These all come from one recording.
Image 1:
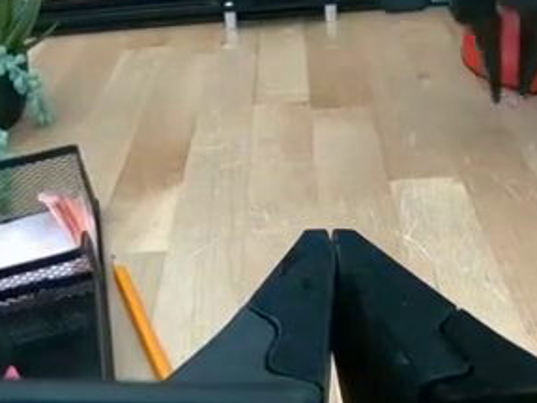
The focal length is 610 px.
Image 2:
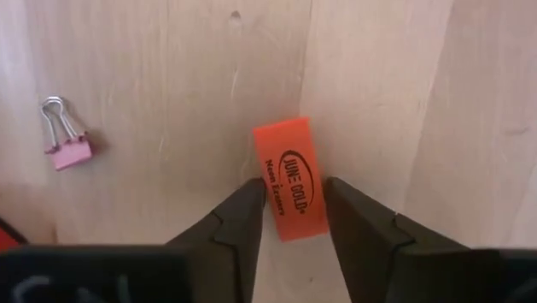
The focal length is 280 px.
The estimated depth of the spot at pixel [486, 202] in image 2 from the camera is 0.107 m.
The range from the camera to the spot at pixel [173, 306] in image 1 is 0.330 m.
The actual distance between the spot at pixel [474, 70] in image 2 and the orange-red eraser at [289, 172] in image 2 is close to 0.073 m.
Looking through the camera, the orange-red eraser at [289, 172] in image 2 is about 0.096 m away.
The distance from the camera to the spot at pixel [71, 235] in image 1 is 0.348 m.
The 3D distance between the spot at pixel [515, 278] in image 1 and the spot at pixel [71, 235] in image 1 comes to 0.246 m.
